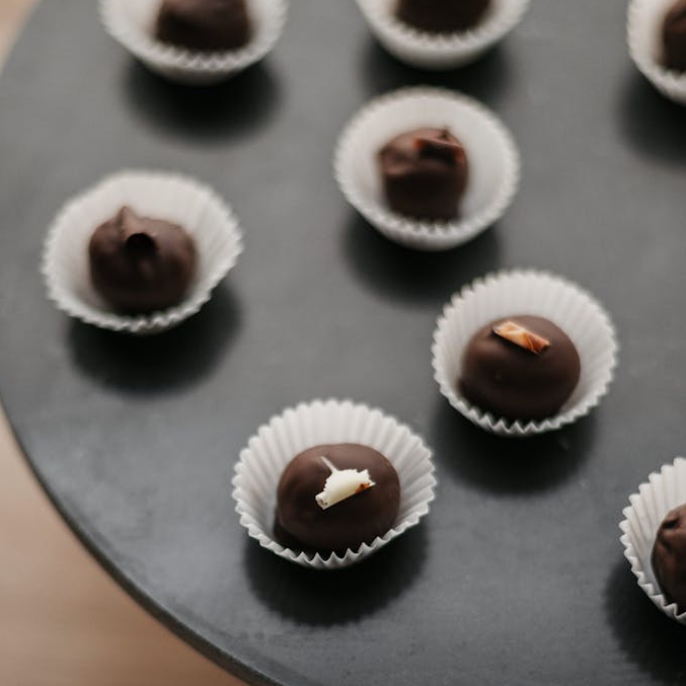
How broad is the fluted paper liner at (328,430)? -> 4.6 centimeters.
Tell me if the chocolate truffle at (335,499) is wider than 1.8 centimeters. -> Yes.
